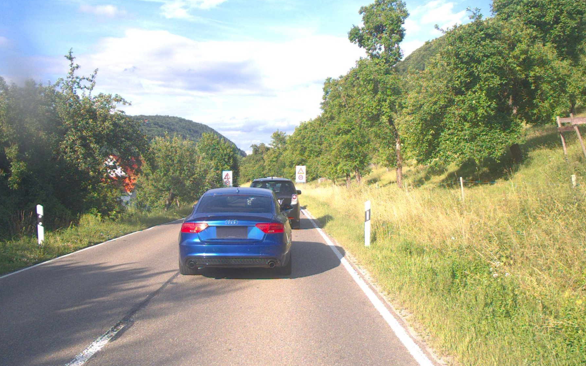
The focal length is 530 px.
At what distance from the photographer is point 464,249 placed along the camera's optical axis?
28.7 ft

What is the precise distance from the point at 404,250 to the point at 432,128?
12.1 meters

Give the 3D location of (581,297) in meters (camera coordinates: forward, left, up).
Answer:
(6.04, -3.30, -1.25)

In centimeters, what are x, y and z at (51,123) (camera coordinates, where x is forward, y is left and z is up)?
(2196, 1006, 237)

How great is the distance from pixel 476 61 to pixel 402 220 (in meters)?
8.73

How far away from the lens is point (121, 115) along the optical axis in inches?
868

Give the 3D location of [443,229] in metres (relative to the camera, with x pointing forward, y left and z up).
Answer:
(10.03, -2.84, -0.85)

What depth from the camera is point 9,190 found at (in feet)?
49.8

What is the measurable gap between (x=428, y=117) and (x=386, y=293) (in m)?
14.3

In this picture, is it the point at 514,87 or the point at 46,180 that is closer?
the point at 46,180

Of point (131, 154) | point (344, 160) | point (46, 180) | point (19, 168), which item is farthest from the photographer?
point (344, 160)

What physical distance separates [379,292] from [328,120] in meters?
38.3

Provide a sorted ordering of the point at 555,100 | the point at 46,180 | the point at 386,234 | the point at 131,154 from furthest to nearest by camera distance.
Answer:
1. the point at 131,154
2. the point at 555,100
3. the point at 46,180
4. the point at 386,234

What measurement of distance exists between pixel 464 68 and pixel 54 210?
15080mm

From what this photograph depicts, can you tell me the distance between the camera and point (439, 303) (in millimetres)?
6274

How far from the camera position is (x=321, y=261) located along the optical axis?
1027 centimetres

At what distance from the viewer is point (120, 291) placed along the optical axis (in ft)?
24.2

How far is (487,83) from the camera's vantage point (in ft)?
62.5

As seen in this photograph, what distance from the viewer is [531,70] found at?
800 inches

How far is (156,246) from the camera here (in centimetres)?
1266

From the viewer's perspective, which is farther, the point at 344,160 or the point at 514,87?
the point at 344,160

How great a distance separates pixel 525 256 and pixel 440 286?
1625 mm
